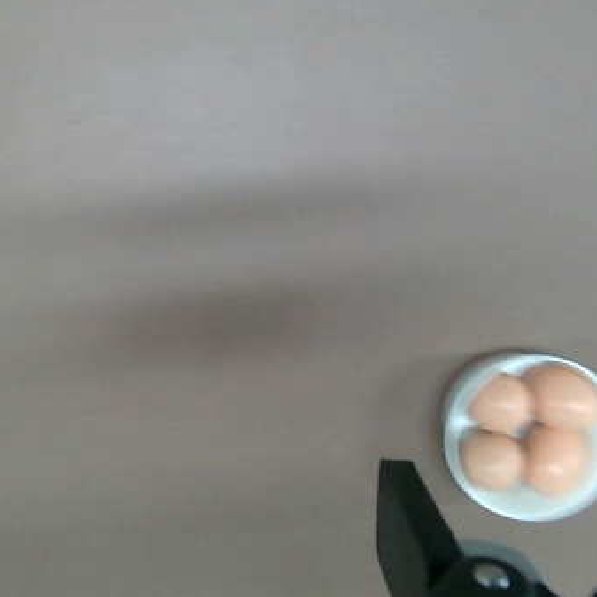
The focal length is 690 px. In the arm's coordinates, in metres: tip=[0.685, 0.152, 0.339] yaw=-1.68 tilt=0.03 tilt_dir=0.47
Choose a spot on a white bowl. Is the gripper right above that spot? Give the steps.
White bowl: at (519, 503)
Where the gripper would land: (215, 262)
Gap right in the image ≈ 0.216 m
Gap up in the image ≈ -0.171 m
Image right, in the arm's axes = (cos(yaw), sin(yaw)) = (cos(-1.68), sin(-1.68)) = (-0.109, -0.994)
Image up, in the arm's axes = (-sin(yaw), cos(yaw)) = (0.994, -0.109)
Move = gap right × image right + gap up × image up = 0.216 × (-0.109, -0.994) + (-0.171) × (0.994, -0.109) = (-0.194, -0.196) m
New position = tip + move = (0.685, 0.152) + (-0.194, -0.196) = (0.491, -0.044) m
Length of the move = √((-0.194)² + (-0.196)²) = 0.276 m
Lined up (within 0.02 m)? 0.276 ≥ 0.02, so no
